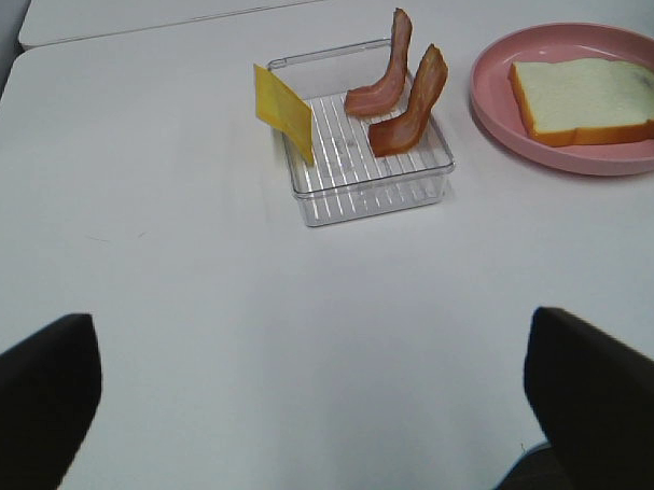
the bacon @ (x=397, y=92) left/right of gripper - right
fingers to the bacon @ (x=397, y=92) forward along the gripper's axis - 433 millimetres
